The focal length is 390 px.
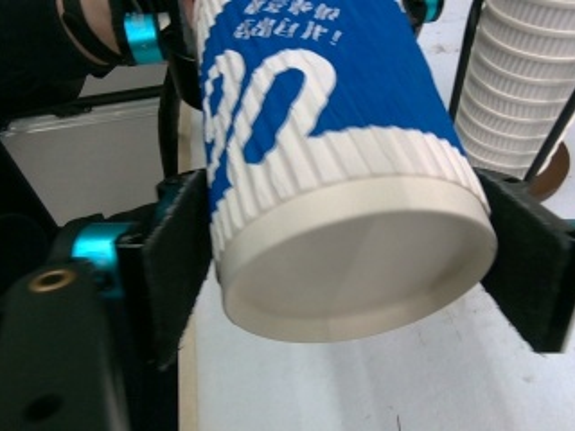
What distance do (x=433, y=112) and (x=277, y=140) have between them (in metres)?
0.032

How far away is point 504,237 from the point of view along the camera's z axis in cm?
8.7

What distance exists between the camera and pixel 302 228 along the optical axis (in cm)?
6.6

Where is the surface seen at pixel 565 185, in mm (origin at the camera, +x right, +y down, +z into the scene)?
(216, -23, 293)

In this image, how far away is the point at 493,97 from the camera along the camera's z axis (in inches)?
9.63

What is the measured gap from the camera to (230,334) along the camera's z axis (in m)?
0.256

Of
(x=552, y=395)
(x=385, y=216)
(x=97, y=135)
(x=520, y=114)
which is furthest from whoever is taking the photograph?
(x=97, y=135)

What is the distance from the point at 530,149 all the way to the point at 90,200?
4.244ft

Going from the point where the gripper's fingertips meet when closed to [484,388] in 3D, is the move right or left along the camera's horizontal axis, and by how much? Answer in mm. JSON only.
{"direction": "right", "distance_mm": 98}

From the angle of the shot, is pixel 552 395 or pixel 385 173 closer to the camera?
pixel 385 173

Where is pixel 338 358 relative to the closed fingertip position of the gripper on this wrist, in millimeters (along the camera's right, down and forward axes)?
(17, 81, 126)

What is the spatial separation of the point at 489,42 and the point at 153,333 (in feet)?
0.800

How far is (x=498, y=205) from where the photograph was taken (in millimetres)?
88

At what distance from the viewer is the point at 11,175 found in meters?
0.441

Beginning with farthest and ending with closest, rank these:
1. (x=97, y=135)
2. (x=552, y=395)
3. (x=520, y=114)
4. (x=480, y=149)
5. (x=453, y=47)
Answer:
1. (x=97, y=135)
2. (x=453, y=47)
3. (x=480, y=149)
4. (x=520, y=114)
5. (x=552, y=395)

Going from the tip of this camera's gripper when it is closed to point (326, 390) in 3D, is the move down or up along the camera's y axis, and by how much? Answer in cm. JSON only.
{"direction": "down", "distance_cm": 9.6}

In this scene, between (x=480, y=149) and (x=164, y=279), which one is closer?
(x=164, y=279)

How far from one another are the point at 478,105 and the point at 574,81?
5.4cm

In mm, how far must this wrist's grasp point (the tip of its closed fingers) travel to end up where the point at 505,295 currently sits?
45

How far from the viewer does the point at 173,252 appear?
0.082m

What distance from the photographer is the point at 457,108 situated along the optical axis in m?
0.274

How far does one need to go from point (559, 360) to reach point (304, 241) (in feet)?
0.764

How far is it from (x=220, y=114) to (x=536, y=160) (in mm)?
250

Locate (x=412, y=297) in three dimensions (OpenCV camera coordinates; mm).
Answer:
(29, 19, 90)

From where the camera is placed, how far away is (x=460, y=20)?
45.4 centimetres

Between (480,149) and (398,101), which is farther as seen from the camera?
(480,149)

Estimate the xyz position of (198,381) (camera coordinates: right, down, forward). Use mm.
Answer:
(-54, 102, 241)
